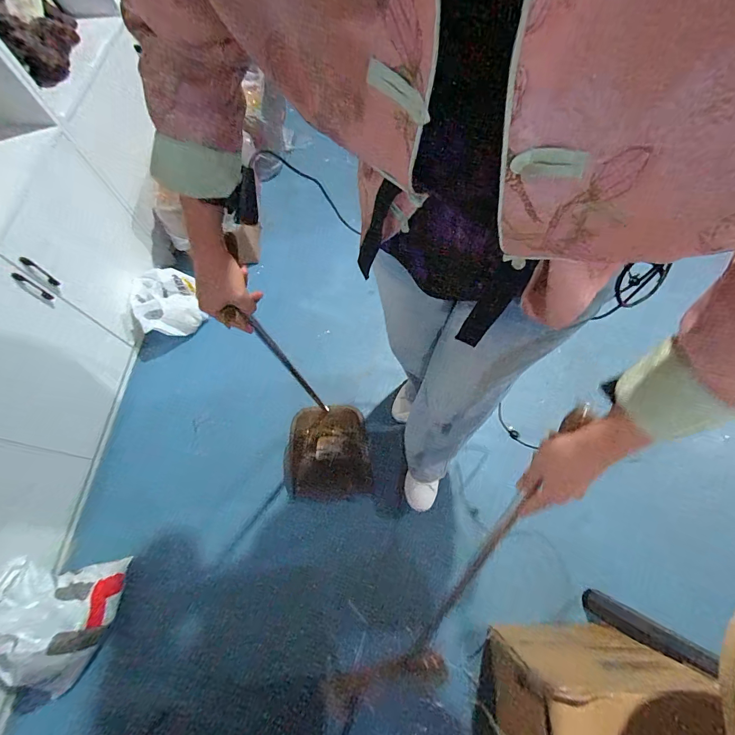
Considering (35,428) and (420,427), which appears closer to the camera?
(420,427)

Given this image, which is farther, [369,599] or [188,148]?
[369,599]

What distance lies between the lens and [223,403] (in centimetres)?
166.3

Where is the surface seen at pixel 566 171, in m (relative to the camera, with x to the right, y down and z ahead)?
(0.107, -0.105, 0.207)

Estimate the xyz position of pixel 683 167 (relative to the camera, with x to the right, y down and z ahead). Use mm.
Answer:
(143, -91, 174)

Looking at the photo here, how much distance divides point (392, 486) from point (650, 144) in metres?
1.153

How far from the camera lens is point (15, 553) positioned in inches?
42.82

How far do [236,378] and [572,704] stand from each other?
147.0 centimetres

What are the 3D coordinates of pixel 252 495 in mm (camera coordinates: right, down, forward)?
(-500, 555, 1674)

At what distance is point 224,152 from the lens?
0.458 meters

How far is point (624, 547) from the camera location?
1.120m

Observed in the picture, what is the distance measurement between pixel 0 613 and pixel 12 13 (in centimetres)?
164.2

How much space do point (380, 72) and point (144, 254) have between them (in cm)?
154.0

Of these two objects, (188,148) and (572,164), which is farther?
(188,148)

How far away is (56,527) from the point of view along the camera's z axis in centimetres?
121.0

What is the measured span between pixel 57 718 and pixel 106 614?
0.292 metres

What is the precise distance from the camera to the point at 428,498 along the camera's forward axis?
3.789 ft

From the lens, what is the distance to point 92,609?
1047mm

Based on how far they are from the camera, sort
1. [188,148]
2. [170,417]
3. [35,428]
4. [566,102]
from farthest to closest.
[170,417]
[35,428]
[188,148]
[566,102]

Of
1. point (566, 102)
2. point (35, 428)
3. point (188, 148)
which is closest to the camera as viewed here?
point (566, 102)

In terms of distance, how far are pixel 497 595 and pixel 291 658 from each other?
0.618 meters

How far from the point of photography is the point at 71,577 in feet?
3.557

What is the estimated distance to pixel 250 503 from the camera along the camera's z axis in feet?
5.466
